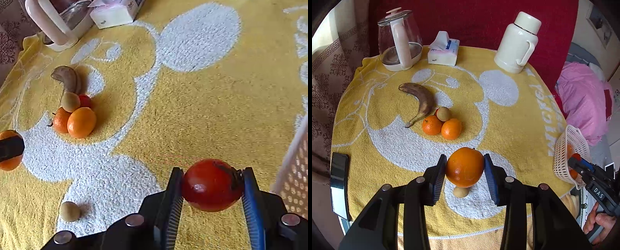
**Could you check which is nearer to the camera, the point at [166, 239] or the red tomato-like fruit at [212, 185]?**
The point at [166, 239].

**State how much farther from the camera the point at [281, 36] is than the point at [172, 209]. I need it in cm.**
About 18.8 centimeters.

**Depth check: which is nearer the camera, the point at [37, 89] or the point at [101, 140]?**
The point at [101, 140].

